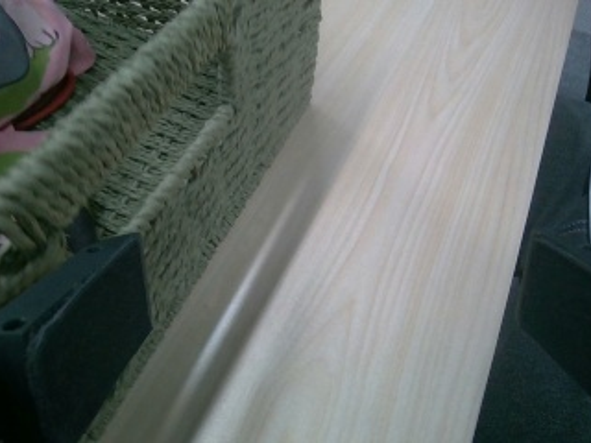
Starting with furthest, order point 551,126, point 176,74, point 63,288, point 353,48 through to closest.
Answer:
point 551,126
point 353,48
point 176,74
point 63,288

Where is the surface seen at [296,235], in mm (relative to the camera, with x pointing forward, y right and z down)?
(213, 0, 7)

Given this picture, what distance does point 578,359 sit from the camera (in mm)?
76

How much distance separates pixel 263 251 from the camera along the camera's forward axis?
0.680 feet

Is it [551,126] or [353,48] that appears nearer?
[353,48]

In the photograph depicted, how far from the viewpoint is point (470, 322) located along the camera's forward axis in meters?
0.197

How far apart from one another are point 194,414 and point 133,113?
13.2 centimetres

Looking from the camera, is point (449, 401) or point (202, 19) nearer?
point (202, 19)

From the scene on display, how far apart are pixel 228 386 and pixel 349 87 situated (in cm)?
19.9

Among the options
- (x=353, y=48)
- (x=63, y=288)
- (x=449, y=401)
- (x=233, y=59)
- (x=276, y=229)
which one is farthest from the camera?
(x=353, y=48)

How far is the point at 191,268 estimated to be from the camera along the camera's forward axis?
0.601 feet

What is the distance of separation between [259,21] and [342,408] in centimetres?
16.2

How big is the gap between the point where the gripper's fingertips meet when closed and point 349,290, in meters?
0.094

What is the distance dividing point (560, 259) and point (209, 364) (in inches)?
5.80

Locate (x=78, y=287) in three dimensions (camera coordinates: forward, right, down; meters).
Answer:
(0.067, -0.037, 0.011)

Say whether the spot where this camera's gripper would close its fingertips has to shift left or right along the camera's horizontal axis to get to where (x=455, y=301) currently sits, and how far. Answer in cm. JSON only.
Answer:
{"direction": "right", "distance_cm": 7.1}

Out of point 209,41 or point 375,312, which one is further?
point 375,312

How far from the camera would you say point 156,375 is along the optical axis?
0.176 m

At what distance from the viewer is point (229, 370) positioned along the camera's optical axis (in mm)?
179

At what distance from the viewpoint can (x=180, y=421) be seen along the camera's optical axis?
168 millimetres

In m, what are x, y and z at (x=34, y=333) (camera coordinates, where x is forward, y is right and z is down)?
(0.057, -0.038, 0.016)

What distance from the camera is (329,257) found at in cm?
20.9

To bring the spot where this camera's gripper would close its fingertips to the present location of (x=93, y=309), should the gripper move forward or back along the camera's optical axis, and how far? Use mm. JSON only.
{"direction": "back", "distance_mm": 43}

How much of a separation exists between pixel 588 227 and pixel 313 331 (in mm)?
239

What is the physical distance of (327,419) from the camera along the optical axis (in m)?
0.172

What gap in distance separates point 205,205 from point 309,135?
0.324 ft

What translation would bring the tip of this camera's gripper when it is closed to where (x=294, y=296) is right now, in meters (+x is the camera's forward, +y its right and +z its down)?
(0.085, -0.010, 0.030)
